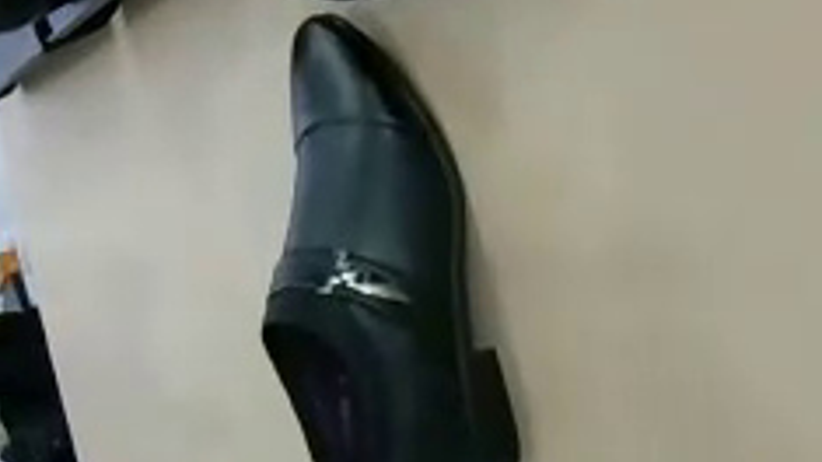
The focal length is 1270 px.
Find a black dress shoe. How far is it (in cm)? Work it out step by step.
Position in the image: (369, 320)
Edges: (273, 286), (468, 244)
Size in the image = √((468 − 273)² + (286 − 244)²) = 199 px
Physical size ≈ 10.3 cm
Distance from the camera = focal length × physical size / size in the image = 1270 × 10.3 / 199 = 65.7 cm
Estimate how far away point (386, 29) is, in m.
0.675
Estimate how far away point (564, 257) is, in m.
0.607
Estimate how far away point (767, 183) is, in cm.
50.5
